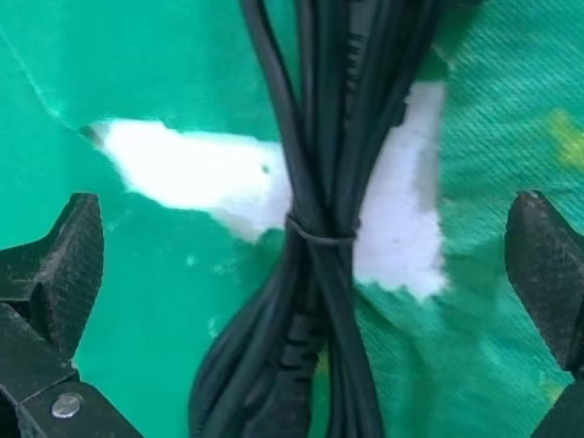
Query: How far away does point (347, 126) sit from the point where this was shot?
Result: 139 millimeters.
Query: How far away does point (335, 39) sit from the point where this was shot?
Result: 132 millimeters.
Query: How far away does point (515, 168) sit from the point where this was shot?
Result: 162 millimeters.
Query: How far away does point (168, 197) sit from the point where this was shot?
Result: 189 millimeters.
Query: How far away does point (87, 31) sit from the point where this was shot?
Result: 181 millimeters.
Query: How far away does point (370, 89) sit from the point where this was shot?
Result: 133 millimeters.
